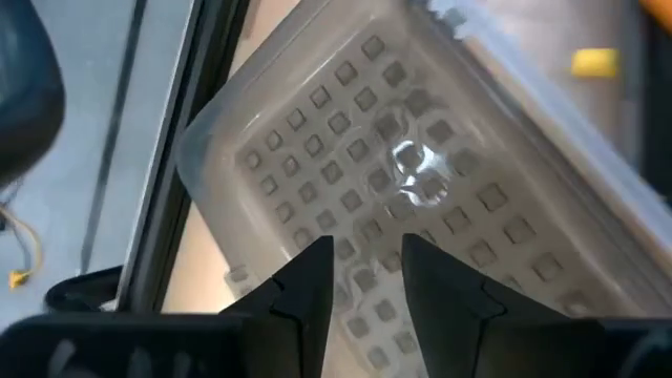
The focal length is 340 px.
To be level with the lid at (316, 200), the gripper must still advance 0.06 m.
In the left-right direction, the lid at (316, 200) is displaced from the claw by 0.02 m left.
